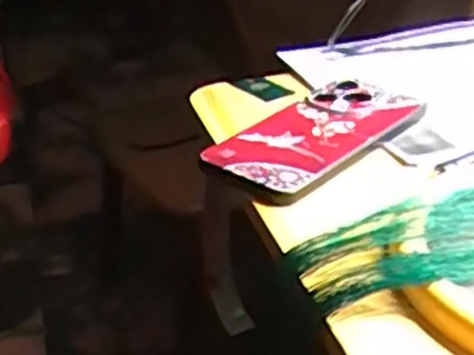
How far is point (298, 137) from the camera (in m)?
0.505
